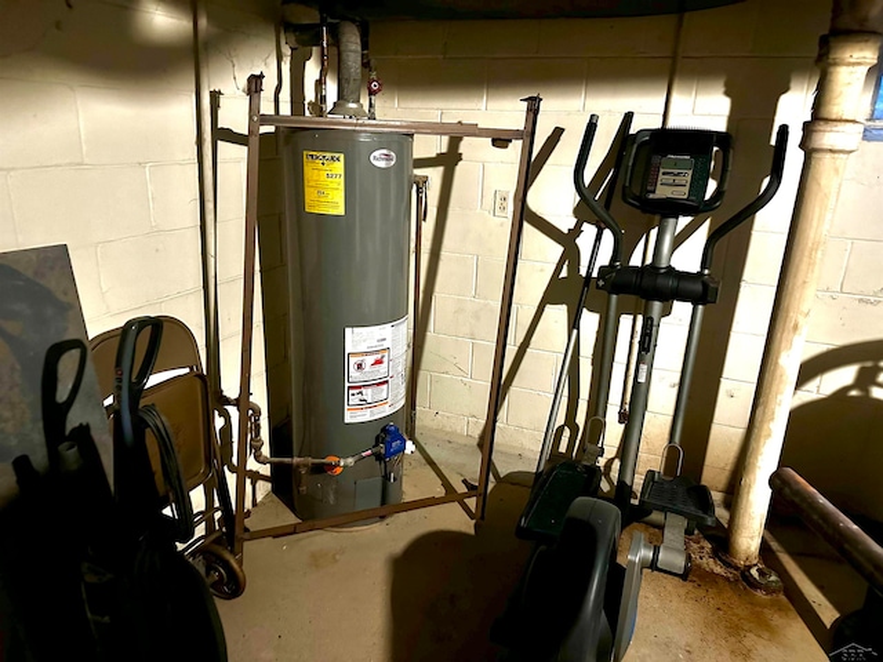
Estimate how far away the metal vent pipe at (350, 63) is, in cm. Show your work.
Opposite edges: (347, 21), (347, 117)
Real span ≈ 30.0 cm
Span in the image = 117 − 21 = 96 px
Focal length ≈ 590 px
Depth = focal length × real span ÷ span in the image = 590 × 30.0 ÷ 96 = 184.4 cm
